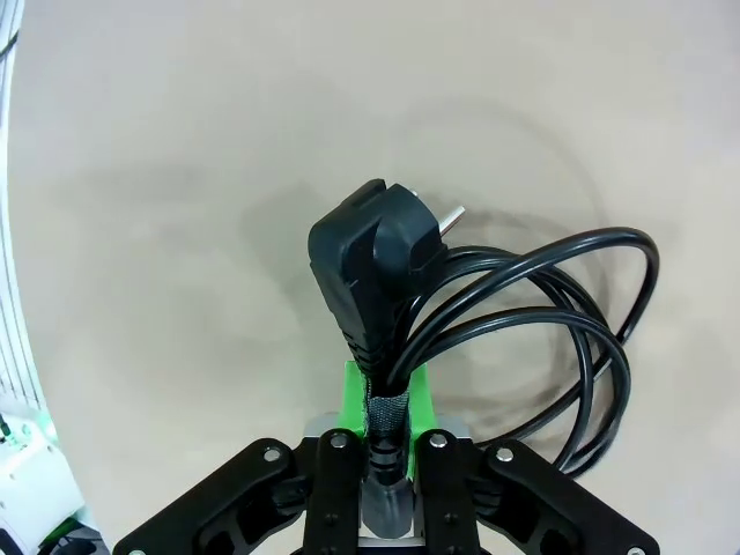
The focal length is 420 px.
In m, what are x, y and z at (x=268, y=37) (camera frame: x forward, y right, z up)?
(0.144, -0.041, 0.099)

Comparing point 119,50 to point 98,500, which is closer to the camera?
point 119,50

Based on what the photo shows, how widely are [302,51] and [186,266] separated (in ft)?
0.35

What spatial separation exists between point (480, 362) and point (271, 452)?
0.355ft

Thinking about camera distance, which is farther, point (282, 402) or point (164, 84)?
point (282, 402)

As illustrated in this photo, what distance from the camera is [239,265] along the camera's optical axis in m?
0.17

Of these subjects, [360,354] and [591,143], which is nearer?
[360,354]

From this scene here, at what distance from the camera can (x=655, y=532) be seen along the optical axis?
0.21 metres

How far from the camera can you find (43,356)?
0.688 ft

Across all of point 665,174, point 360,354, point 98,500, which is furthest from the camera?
point 98,500

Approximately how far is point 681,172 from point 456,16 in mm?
115

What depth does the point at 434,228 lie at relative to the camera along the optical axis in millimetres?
102

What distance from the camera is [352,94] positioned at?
149 mm

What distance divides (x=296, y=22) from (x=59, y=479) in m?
0.61

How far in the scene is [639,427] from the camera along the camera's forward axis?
18.0cm

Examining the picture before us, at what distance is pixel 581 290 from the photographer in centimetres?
15.4

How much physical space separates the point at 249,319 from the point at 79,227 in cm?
10.7

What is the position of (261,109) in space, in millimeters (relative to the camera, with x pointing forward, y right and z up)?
(154, -44, 70)

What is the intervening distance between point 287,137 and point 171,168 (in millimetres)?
55

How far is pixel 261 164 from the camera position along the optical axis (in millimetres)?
161

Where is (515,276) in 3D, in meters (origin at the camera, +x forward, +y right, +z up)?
(0.122, 0.043, 0.003)

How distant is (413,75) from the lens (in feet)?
0.47

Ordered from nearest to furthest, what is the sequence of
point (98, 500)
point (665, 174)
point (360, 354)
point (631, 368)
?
point (360, 354)
point (665, 174)
point (631, 368)
point (98, 500)
